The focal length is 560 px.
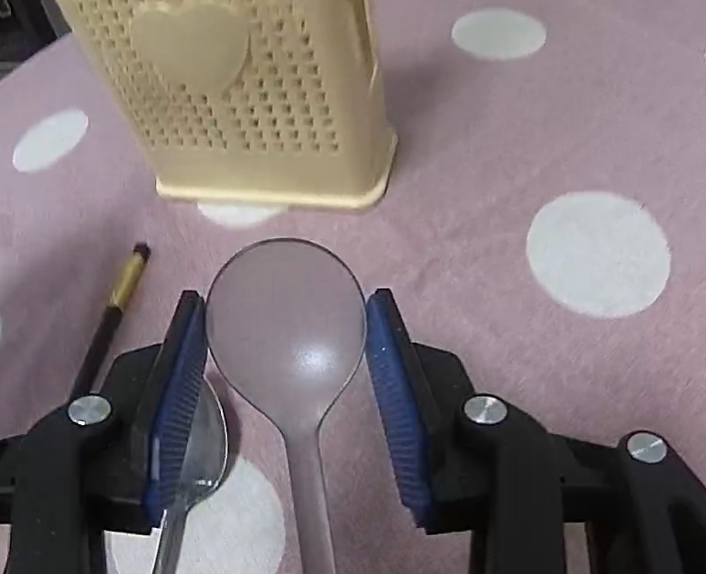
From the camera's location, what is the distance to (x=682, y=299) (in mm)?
210

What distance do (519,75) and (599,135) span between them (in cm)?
7.2

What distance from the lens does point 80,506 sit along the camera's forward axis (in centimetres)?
6.5

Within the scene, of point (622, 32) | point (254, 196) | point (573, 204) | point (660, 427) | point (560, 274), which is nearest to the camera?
point (660, 427)

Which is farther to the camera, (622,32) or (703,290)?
(622,32)

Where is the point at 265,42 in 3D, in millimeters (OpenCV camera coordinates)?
(-34, -97, 205)

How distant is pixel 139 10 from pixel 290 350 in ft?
0.536

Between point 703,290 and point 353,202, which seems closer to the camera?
point 703,290

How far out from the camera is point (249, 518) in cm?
19.0

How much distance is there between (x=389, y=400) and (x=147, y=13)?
0.184m

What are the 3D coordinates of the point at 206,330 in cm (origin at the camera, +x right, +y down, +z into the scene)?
(-3.4, 1.1, 12.6)

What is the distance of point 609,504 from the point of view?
0.251ft

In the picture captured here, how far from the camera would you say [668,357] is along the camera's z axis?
19.7 centimetres

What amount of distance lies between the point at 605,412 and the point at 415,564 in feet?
0.283

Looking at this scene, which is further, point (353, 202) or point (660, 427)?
point (353, 202)

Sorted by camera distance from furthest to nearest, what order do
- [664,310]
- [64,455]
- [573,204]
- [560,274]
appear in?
[573,204]
[560,274]
[664,310]
[64,455]

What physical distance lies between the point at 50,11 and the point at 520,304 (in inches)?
38.58

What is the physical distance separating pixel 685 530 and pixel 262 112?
0.225 meters

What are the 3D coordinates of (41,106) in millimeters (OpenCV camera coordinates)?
(-269, -146, 404)

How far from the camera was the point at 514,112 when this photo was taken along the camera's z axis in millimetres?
297

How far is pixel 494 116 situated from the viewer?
29.8 centimetres

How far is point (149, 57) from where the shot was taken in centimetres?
21.7

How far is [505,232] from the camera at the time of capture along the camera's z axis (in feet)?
0.817
